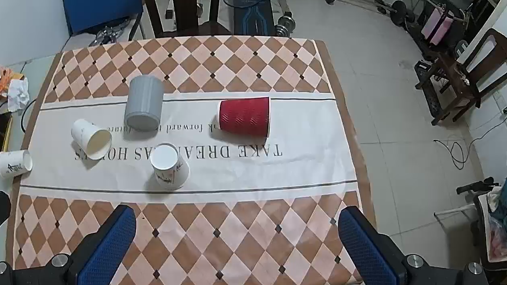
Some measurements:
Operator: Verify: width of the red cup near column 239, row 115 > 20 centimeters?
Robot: Nope.
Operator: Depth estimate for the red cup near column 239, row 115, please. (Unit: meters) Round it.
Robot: 0.50
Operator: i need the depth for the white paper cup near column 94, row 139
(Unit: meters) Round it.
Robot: 0.46
